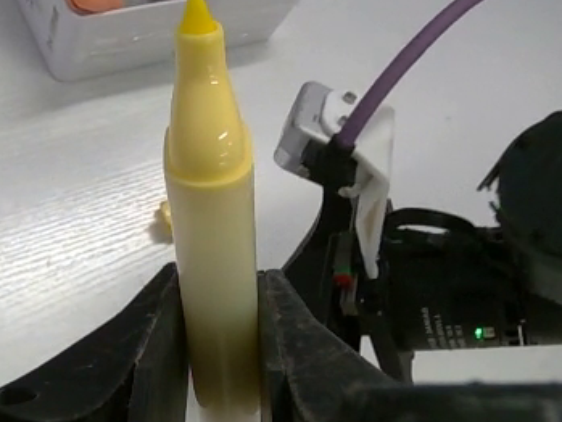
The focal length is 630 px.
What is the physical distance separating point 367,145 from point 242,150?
16.5 centimetres

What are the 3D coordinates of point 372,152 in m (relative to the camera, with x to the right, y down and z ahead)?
(0.037, -0.024, 0.256)

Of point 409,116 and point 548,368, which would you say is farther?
point 409,116

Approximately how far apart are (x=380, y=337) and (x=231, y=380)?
0.584ft

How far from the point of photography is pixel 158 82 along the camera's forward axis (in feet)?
1.442

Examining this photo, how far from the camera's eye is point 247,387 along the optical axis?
7.8cm

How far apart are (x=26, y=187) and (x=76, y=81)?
0.084 metres

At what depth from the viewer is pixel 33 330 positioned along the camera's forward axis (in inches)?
13.36

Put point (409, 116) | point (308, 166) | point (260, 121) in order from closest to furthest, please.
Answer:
point (308, 166), point (260, 121), point (409, 116)

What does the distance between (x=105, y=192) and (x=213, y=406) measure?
0.290m

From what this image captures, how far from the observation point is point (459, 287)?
28.3 cm

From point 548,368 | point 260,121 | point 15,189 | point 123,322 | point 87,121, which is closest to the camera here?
point 123,322

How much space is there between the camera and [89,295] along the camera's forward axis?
14.20 inches

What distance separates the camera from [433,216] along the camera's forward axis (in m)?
0.307

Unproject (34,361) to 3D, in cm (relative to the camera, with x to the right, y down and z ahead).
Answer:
(-13.4, 8.2, 33.4)

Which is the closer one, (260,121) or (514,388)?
(514,388)

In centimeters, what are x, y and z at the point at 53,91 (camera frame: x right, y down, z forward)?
(-14.7, -7.8, 40.1)

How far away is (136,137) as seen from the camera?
1.360ft

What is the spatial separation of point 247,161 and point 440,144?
468 mm

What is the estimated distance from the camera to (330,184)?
0.877 ft

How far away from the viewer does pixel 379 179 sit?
26.0cm

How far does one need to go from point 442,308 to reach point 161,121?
0.770 ft

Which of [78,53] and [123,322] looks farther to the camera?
[78,53]
